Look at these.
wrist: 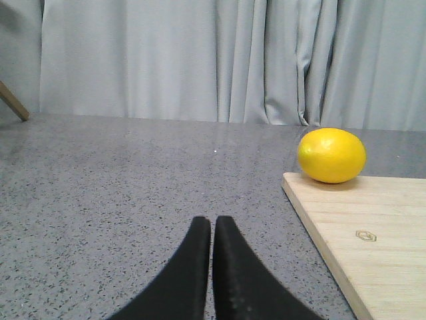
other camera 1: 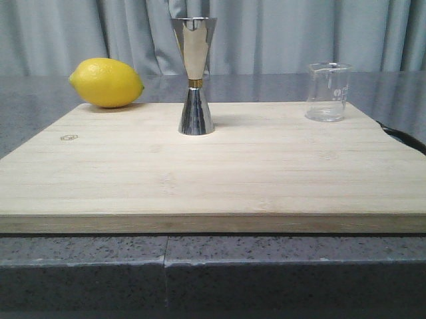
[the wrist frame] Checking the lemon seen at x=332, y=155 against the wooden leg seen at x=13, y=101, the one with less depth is the lemon.
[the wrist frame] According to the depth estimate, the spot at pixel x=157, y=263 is 27cm from the camera.
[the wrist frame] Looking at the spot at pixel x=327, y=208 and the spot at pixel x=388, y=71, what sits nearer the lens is the spot at pixel x=327, y=208.
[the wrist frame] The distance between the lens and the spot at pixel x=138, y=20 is 68cm.
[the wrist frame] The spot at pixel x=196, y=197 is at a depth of 38cm.
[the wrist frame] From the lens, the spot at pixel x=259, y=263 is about 8cm away.
